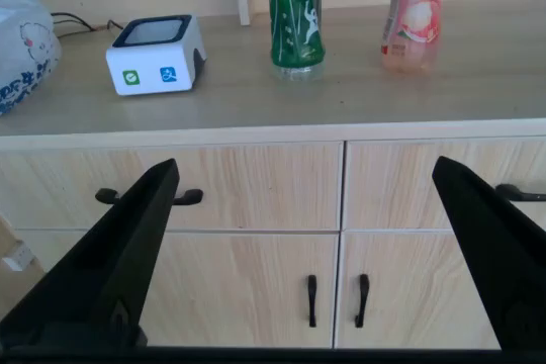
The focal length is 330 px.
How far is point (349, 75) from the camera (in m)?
0.420
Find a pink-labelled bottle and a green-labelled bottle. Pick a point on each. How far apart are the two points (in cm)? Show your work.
Pink-labelled bottle: at (413, 34), depth ≈ 38.8 cm
Green-labelled bottle: at (296, 34), depth ≈ 37.8 cm
Gap in the image plane ≈ 13.8 cm
Depth gap = 38.8 - 37.8 = 1.0 cm
Distance = √(gap in the image plane² + depth gap²) = √(13.8² + 1.0²) = 13.8 cm
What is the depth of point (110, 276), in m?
0.074
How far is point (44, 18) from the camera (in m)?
0.459
